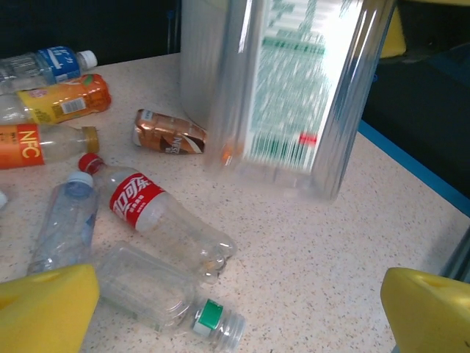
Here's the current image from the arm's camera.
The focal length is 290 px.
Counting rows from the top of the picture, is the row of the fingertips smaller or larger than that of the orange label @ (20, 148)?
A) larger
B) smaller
A) larger
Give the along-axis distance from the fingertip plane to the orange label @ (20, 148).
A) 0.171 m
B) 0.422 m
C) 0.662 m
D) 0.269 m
D) 0.269 m
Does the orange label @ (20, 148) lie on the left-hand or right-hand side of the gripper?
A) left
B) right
A) left
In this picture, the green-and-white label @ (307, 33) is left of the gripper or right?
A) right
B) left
A) right
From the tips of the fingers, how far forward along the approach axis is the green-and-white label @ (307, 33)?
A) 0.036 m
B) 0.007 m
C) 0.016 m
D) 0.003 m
A) 0.036 m
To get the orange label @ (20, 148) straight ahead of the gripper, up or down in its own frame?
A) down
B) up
A) down
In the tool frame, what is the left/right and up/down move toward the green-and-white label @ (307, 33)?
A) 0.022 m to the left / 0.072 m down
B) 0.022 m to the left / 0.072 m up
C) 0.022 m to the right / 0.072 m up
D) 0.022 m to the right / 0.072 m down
C) 0.022 m to the right / 0.072 m up
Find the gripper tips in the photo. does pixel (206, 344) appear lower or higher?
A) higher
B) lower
B) lower
